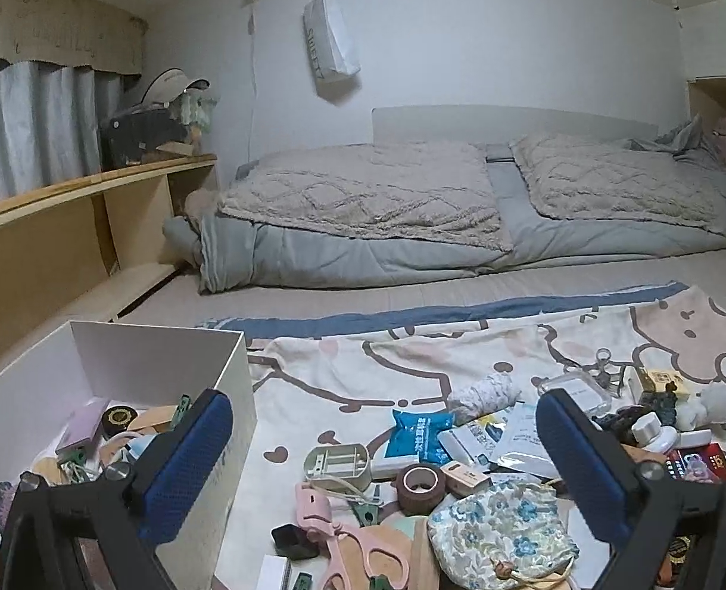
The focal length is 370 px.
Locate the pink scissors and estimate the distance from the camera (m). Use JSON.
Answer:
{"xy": [371, 545], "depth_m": 0.219}

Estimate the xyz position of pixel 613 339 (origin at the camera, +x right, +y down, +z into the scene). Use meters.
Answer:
(0.359, 0.066, 0.436)

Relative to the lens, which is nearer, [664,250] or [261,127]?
[664,250]

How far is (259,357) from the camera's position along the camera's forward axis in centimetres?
46.9

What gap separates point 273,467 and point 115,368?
0.237 metres

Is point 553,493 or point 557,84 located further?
point 557,84

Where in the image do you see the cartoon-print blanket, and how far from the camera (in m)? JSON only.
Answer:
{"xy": [444, 351], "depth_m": 0.468}

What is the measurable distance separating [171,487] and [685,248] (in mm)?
1137

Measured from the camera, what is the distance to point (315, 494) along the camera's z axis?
0.856 feet

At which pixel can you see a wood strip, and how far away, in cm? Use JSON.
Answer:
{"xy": [420, 578], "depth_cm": 18.2}

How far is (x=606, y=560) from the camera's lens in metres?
0.171

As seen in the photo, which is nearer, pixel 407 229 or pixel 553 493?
pixel 553 493

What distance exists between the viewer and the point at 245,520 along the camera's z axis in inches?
10.44

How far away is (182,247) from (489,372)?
0.771 m

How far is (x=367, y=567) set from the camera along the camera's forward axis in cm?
20.2

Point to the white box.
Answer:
[230,393]

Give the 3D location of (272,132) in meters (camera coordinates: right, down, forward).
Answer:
(-0.307, -0.540, 1.112)

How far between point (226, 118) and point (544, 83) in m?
1.108

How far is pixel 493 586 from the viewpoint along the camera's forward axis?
0.164 metres

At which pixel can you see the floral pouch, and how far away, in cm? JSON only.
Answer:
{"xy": [498, 536], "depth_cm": 20.2}

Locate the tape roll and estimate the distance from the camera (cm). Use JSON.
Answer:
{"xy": [421, 486], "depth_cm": 27.6}

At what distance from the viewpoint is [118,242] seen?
2.999 feet

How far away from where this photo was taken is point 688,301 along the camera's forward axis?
45.9 centimetres
